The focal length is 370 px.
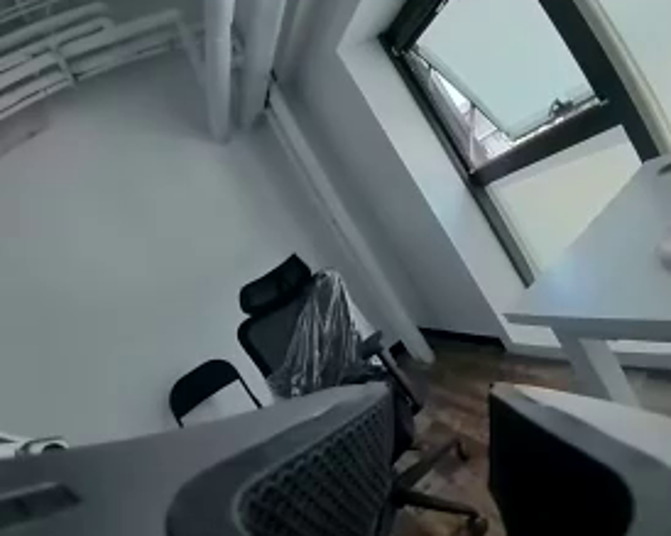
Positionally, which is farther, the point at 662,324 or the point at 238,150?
the point at 238,150

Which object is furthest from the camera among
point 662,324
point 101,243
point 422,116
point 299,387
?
point 101,243

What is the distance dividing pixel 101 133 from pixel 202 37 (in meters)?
0.929

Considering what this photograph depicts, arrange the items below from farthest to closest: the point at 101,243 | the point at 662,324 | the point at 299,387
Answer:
the point at 101,243, the point at 299,387, the point at 662,324

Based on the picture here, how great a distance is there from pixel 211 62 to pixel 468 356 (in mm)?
2086

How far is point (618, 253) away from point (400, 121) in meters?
1.410

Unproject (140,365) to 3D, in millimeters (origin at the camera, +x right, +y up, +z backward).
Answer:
(-1224, -628, -2340)

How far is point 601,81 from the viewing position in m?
0.870

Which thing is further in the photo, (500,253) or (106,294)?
(106,294)

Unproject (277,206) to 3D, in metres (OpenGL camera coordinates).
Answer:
(-0.401, 0.410, -2.573)

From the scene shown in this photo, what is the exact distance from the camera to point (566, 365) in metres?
1.409

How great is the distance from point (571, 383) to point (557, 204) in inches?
30.50

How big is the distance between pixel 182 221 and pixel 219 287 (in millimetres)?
486

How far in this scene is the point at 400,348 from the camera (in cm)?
264.4

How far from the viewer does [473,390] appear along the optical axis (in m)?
1.755

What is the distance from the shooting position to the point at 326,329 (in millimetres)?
1539

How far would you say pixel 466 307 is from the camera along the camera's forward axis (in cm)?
198.1

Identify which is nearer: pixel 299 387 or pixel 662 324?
pixel 662 324

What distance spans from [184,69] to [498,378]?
2.827 metres

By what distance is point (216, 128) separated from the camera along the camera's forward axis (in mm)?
2331

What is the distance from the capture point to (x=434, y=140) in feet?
5.627

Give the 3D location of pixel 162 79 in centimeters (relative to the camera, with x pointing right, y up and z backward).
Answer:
(-128.8, 126.8, -242.4)

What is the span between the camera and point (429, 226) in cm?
181.4
